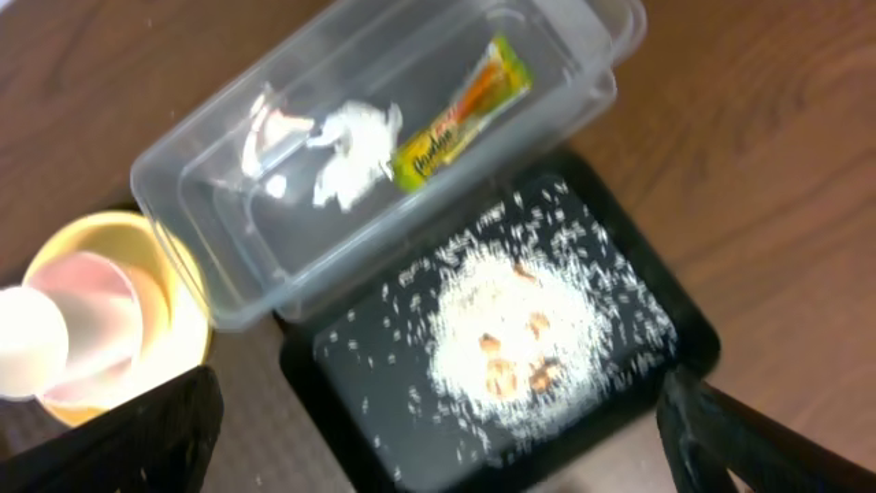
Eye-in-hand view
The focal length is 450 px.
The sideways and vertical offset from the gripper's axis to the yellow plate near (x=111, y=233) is 287 mm left and 81 mm down.
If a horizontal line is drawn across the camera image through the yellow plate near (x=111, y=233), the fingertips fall below it.
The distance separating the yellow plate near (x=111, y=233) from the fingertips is 413 mm.
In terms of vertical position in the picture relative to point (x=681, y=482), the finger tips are further up.
